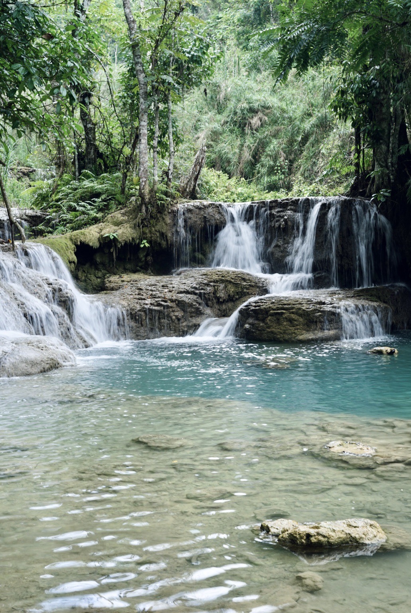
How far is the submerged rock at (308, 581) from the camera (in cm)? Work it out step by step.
Edge pixels: (296, 578), (322, 578)
True span ≈ 11.3 cm
Span in the image = 322 - 296 = 26 px
Focal length ≈ 510 px
Distance = focal length · true span / span in the image = 510 · 11.3 / 26 = 221.7 cm
